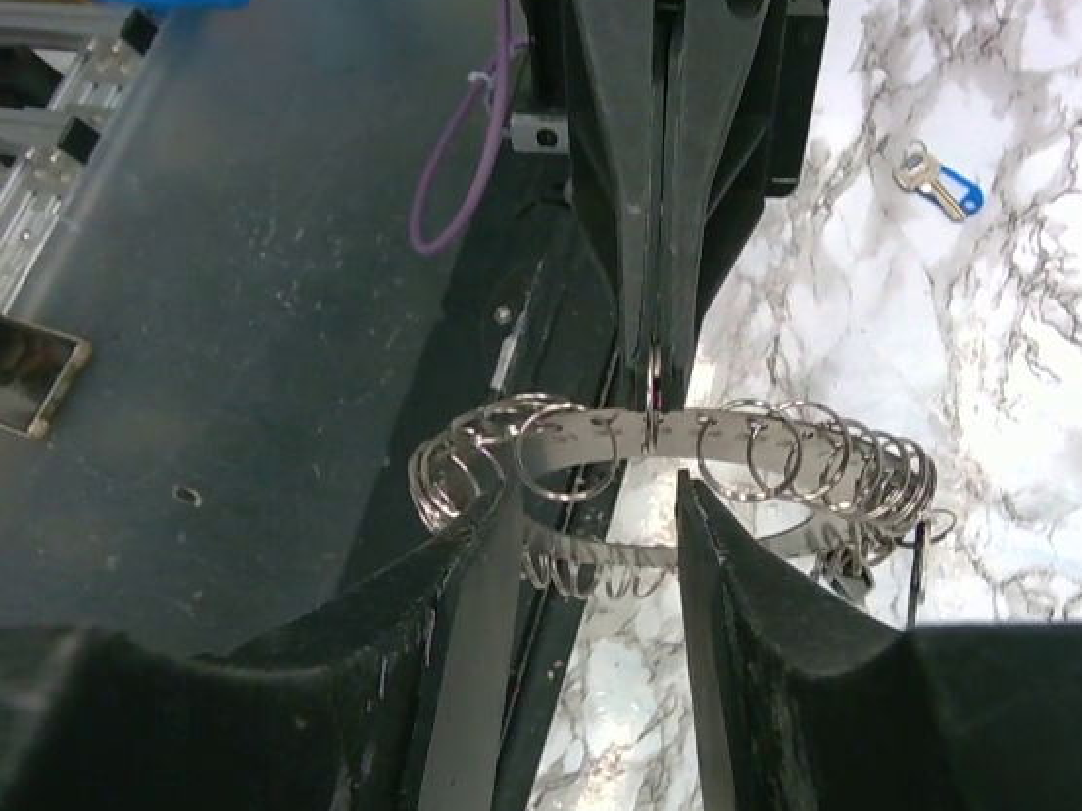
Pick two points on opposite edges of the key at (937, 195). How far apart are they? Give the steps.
Real size: about 5.4 cm
Edges: (903, 156), (961, 221)
Size in pixels = sqrt((961 - 903)^2 + (221 - 156)^2) = 87 px
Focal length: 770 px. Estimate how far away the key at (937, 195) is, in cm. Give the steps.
Distance = focal length * real size / size in pixels = 770 * 5.4 / 87 = 47.8 cm
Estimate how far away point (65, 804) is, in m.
0.033
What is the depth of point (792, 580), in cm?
9.4
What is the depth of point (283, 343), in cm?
53.3
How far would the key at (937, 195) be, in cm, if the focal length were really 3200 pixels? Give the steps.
Distance = focal length * real size / size in pixels = 3200 * 5.4 / 87 = 198.6 cm
